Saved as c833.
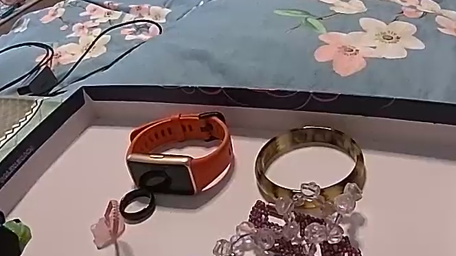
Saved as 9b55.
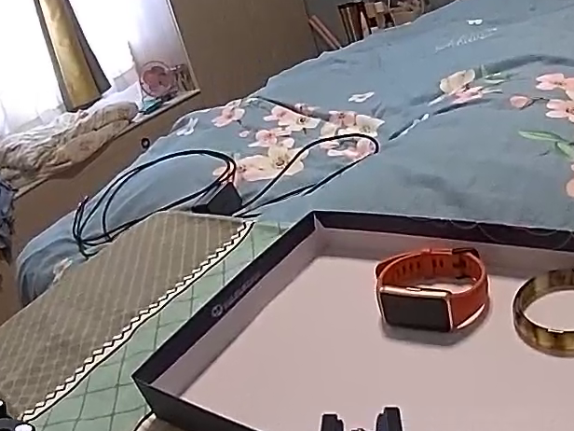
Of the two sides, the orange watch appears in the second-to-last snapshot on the left.
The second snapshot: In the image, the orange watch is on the right.
